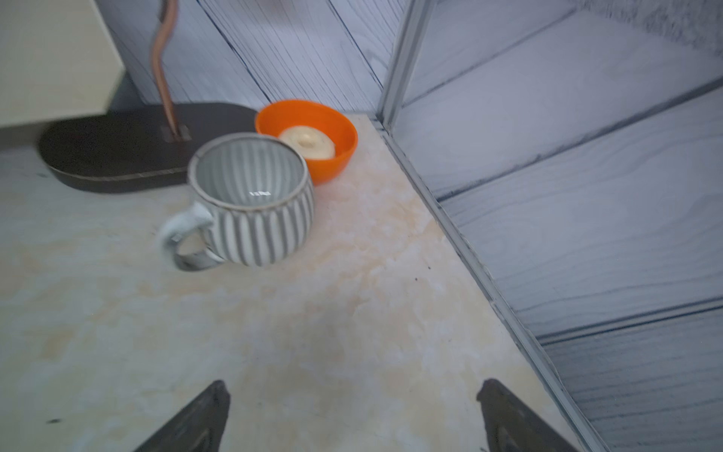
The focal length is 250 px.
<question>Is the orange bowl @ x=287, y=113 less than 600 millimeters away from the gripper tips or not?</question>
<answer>Yes.</answer>
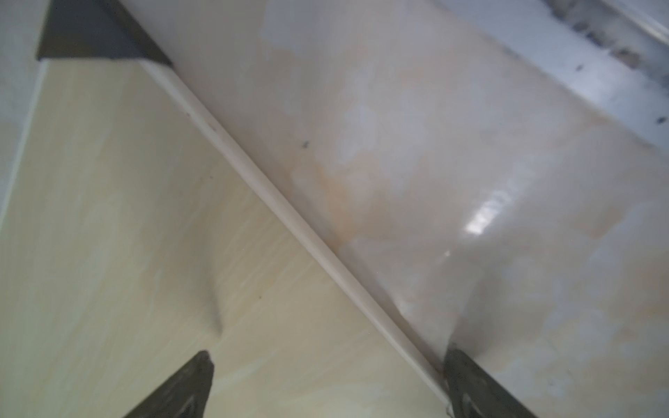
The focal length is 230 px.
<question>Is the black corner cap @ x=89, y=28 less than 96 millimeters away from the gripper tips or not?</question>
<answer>No.</answer>
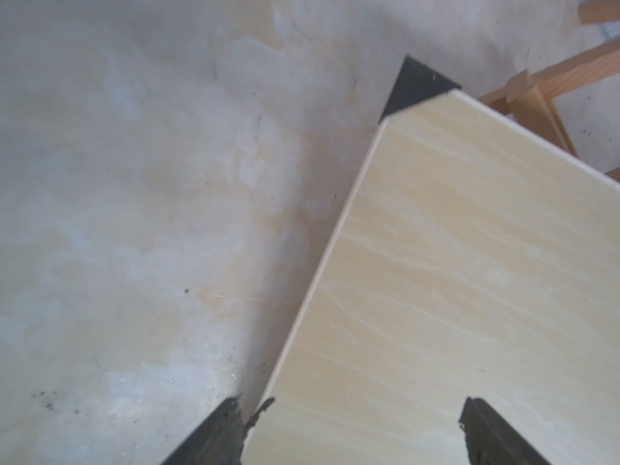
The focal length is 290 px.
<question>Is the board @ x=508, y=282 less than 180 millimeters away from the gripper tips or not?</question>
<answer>Yes.</answer>
